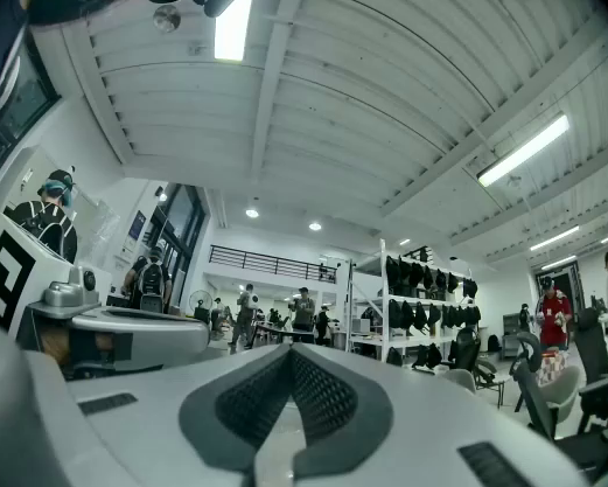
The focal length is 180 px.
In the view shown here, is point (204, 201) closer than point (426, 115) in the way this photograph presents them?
No

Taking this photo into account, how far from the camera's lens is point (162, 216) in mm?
3502

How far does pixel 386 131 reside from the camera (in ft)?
5.27

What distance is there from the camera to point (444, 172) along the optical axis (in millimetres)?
1696

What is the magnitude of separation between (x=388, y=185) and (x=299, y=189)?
1.23 metres

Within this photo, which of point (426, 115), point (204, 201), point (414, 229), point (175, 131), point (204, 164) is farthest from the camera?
point (204, 201)

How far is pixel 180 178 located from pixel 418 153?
9.848ft

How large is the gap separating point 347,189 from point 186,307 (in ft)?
20.25

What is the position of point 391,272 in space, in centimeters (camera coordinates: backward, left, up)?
(-160.2, -84.3, -27.1)

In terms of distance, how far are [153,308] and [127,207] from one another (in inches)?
84.20

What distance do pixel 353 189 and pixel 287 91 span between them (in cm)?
153.0

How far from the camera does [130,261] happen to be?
219.8 centimetres

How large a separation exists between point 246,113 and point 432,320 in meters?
2.88

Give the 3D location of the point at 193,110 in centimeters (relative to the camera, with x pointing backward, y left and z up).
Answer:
(-142.1, 113.0, 142.8)

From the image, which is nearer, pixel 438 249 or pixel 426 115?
pixel 426 115

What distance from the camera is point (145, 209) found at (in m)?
2.48

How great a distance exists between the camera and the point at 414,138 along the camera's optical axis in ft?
5.26

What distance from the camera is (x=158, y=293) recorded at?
1.17 meters

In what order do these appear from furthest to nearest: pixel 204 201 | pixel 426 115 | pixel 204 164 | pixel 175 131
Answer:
pixel 204 201, pixel 204 164, pixel 175 131, pixel 426 115

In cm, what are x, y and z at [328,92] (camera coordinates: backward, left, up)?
(-132.5, -23.7, 134.4)

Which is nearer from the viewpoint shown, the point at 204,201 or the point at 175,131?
the point at 175,131

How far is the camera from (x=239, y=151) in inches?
77.08

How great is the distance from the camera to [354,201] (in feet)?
8.59
